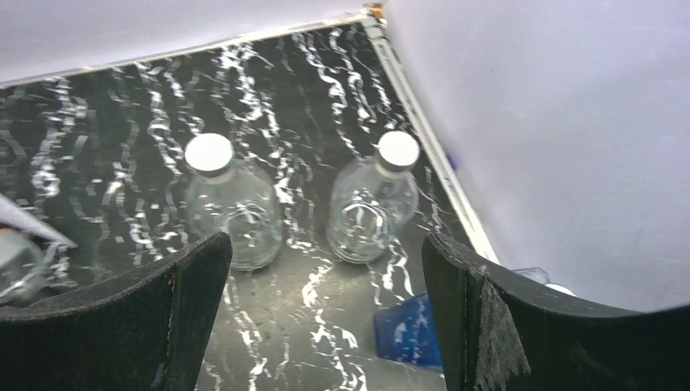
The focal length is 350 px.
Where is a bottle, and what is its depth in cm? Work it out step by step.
Position in the image: (374, 197)
Edges: (341, 171), (408, 221)
Span in the image = √((408 − 341)² + (221 − 171)²) = 84 px
Physical span ≈ 8.7 cm
Depth = focal length × physical span / span in the image = 350 × 8.7 / 84 = 36.2 cm
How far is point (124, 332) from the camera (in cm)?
7.5
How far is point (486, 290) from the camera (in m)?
0.087
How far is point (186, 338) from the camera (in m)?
0.106
